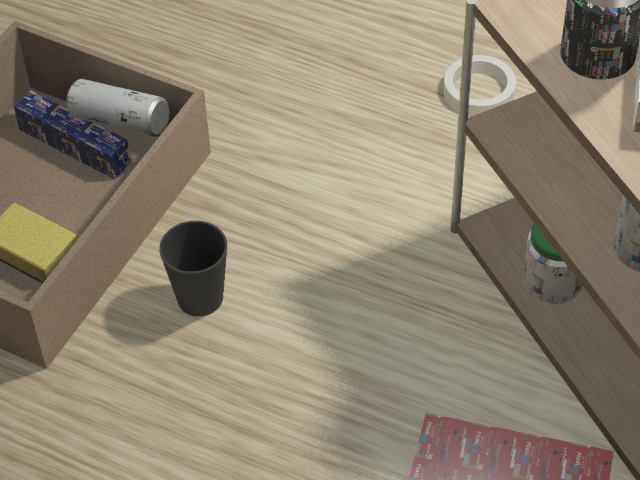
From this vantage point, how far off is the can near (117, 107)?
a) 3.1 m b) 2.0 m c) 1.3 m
b

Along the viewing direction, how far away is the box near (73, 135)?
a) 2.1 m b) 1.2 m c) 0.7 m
a

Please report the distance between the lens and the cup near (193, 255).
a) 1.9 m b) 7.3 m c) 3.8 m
a

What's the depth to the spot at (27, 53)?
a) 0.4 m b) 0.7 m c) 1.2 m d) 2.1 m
d

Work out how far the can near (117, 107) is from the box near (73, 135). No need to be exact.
0.1 m

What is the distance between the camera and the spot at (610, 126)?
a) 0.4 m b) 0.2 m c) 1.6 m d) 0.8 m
c

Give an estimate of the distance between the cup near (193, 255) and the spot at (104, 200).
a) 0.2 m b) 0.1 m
a

